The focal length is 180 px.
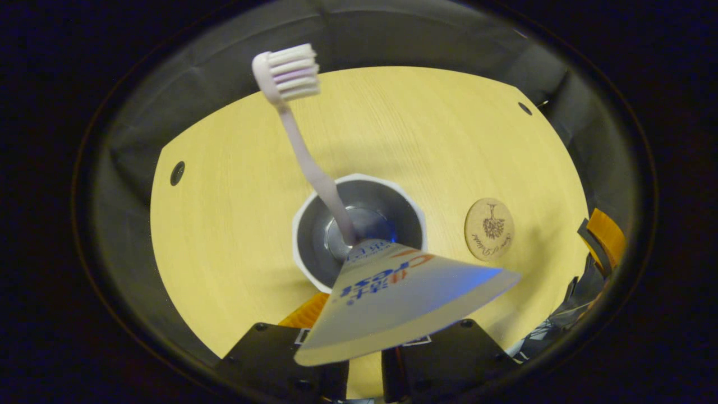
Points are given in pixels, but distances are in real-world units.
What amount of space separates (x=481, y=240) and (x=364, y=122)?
242 mm

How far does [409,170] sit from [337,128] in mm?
116

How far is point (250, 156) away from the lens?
21.4 centimetres

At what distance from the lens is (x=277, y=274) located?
0.613 ft

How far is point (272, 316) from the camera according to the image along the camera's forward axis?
0.574 feet

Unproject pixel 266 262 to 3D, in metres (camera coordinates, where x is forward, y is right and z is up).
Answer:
(0.189, -0.113, -0.080)

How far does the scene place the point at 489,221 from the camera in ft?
0.653

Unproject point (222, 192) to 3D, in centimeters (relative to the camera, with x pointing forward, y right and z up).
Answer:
(20.6, -19.9, 2.2)

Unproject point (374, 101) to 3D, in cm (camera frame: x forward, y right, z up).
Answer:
(23.6, 2.5, 18.5)

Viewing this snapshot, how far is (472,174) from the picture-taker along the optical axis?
0.209m

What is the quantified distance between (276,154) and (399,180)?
0.165 meters

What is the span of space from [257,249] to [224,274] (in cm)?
8.2

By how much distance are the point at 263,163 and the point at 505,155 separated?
1.239 feet

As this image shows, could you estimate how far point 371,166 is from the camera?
20.8cm

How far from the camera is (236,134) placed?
225 mm

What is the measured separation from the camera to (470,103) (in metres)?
0.245

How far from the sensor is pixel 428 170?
8.20 inches

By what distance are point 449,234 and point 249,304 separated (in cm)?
28.4
